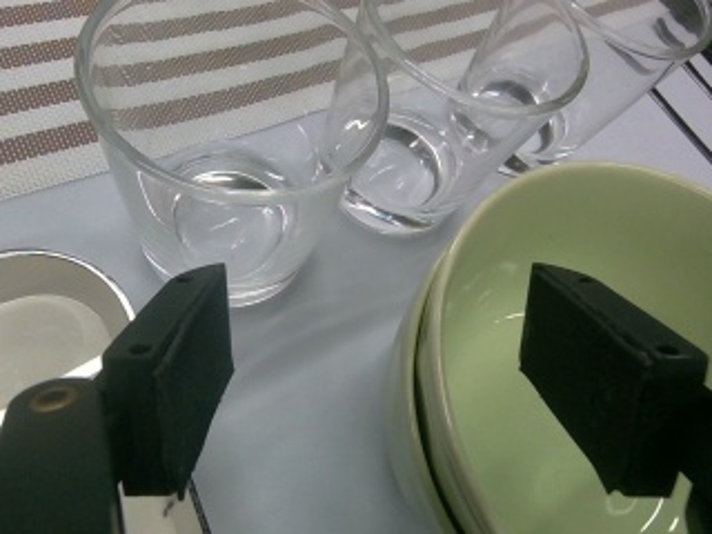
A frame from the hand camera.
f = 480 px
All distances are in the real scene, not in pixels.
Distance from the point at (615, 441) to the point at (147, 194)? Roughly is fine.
105 mm
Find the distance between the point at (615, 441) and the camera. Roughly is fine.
81 mm
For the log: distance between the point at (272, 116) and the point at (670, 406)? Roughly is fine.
185 mm
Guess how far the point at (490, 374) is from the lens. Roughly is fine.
182 mm
